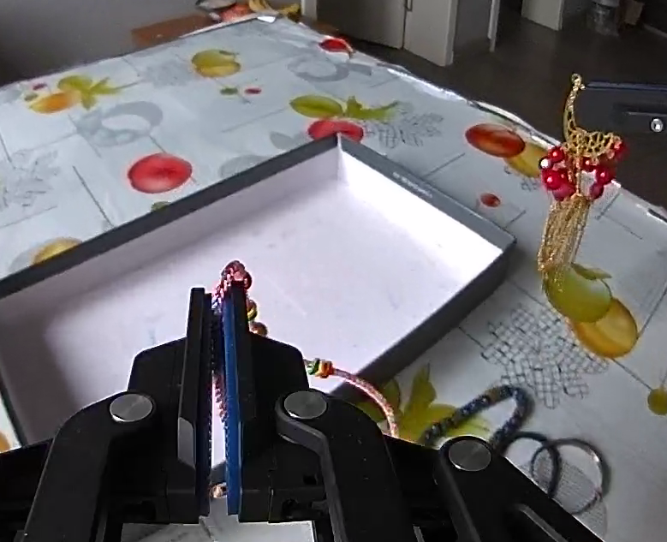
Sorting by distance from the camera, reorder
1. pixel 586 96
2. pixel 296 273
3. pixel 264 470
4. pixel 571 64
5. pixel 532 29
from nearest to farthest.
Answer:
pixel 264 470
pixel 586 96
pixel 296 273
pixel 571 64
pixel 532 29

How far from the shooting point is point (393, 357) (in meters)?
0.273

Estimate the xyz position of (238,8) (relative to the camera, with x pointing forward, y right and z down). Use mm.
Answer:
(1238, -231, -682)

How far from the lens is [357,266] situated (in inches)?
13.93

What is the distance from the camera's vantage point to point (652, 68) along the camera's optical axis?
263.5 cm

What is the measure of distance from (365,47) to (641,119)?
8.317 ft

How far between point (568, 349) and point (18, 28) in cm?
144.1

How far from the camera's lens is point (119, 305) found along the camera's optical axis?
0.314m

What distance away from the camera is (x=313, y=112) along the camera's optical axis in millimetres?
508

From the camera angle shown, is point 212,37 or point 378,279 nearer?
point 378,279

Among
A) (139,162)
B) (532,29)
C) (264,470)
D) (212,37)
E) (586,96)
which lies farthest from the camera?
(532,29)

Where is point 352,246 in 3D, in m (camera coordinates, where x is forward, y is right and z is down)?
(0.368, 0.013, -0.017)

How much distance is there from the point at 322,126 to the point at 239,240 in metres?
0.177

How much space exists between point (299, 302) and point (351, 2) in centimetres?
236.8

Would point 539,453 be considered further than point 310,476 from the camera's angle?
Yes

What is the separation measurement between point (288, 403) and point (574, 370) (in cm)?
27.3

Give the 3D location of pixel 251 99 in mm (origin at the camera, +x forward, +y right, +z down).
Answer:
(521, -83, -177)

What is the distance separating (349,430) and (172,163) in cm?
39.5

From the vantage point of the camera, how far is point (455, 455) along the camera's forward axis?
7.7 cm

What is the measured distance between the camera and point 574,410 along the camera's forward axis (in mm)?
282

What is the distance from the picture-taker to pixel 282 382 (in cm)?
9.7

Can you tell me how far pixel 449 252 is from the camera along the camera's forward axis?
1.212 feet

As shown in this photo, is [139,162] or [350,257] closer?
[350,257]
